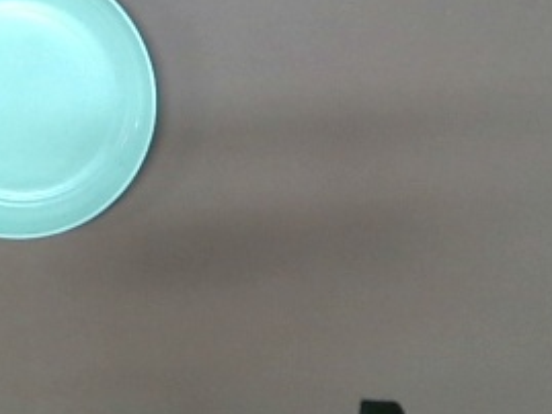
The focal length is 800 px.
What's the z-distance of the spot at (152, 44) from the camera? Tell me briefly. Maybe 0.547 m.
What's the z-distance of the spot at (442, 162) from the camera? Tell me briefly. Maybe 0.589 m.
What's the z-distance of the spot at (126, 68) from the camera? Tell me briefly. Maybe 0.538 m.
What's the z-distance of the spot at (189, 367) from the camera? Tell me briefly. Maybe 0.617 m.
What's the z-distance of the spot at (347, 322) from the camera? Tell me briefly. Maybe 0.617 m.
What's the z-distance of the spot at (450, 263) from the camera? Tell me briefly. Maybe 0.611 m.
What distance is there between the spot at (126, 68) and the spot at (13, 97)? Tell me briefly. About 0.085 m.
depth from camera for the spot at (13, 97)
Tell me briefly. Looks like 0.543 m.
